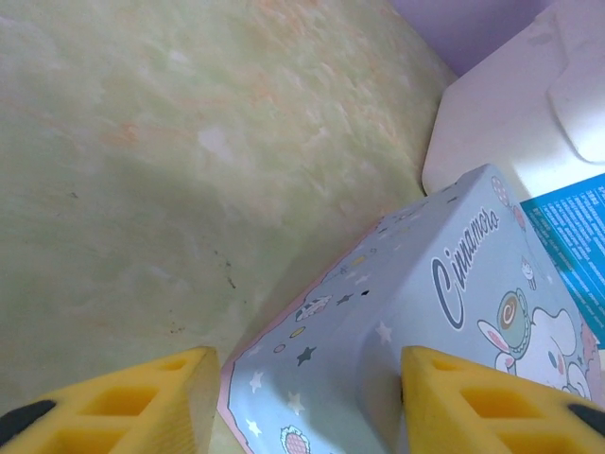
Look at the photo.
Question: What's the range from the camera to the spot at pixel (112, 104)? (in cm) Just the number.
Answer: 15.1

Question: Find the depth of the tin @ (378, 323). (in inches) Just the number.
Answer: 3.7

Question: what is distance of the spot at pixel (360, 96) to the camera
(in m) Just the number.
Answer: 0.290

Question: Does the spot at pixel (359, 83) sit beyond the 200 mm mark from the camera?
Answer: Yes.

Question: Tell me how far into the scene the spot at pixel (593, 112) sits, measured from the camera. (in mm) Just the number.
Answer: 207

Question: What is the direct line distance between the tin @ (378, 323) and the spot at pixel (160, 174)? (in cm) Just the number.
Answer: 10.9

